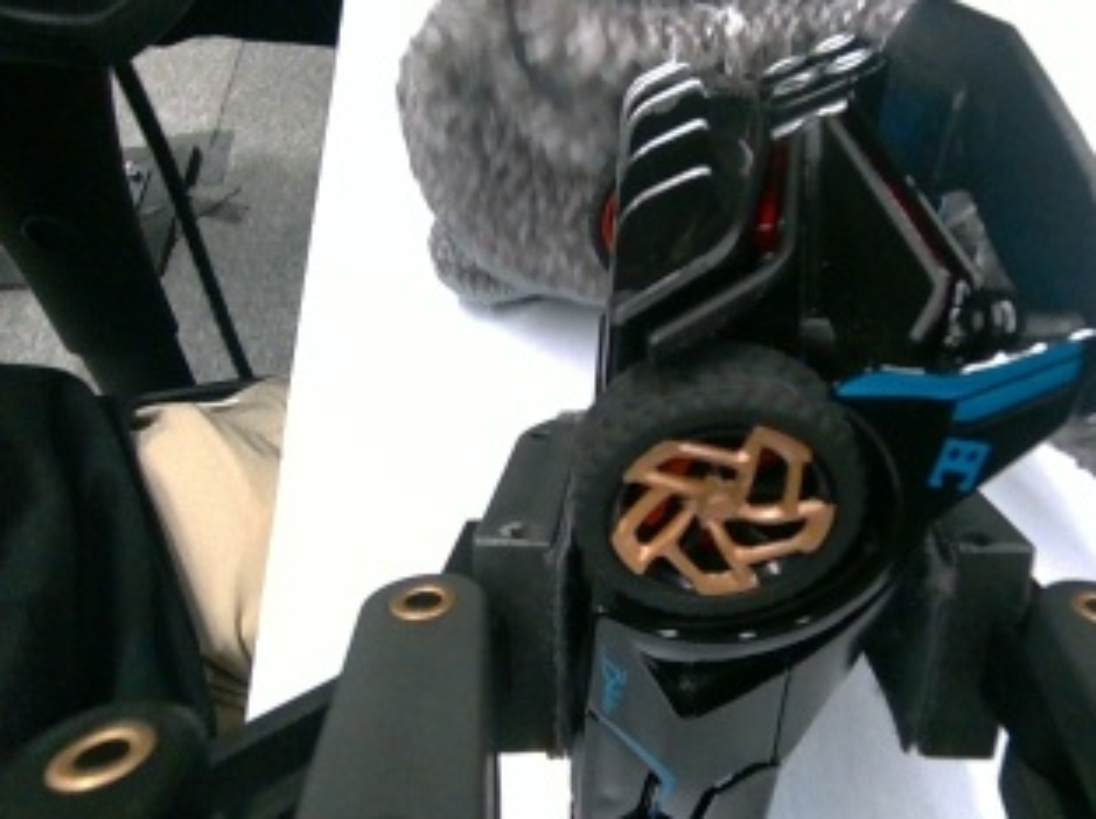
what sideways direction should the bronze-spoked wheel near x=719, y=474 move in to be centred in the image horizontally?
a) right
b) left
b
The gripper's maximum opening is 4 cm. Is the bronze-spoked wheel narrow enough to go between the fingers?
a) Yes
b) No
a
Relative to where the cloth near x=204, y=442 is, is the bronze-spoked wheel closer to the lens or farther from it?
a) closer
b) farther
a
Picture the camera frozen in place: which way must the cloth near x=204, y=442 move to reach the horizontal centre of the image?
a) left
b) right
b
